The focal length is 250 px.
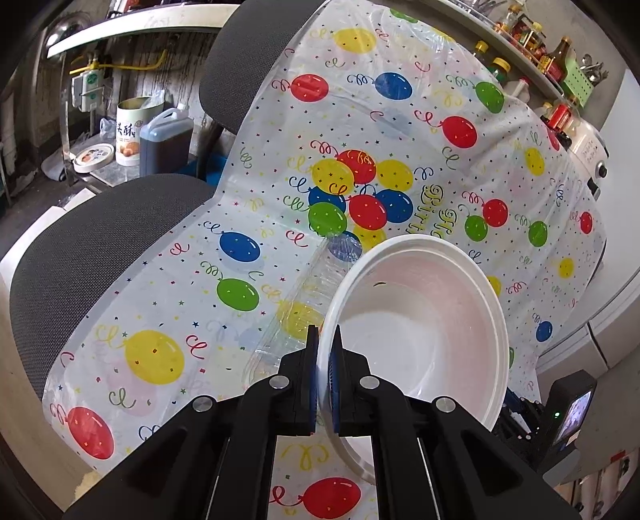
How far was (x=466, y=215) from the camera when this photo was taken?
0.957 feet

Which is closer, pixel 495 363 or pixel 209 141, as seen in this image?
pixel 495 363

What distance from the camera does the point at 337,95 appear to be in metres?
0.243

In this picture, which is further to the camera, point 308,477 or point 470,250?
point 470,250

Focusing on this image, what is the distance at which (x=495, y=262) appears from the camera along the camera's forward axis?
1.028 feet

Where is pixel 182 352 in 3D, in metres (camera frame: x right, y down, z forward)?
(-0.113, 0.065, 0.169)

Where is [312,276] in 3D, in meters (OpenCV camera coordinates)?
(-0.012, 0.004, 0.285)

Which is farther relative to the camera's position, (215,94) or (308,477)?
(215,94)

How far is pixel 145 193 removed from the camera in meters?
0.254

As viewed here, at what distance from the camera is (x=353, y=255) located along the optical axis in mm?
330

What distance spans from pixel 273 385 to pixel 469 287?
14.4 centimetres

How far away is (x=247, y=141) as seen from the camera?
0.276 m

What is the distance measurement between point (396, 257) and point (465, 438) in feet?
0.357

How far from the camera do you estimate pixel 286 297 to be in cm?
25.1

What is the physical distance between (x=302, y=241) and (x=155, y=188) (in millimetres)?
224

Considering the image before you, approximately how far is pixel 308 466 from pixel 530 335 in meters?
0.467

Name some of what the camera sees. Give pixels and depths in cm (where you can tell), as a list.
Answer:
- clear crushed plastic bottle (308,295)
- white round plastic bowl (420,332): 17.6 cm

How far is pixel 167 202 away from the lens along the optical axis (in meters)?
0.264
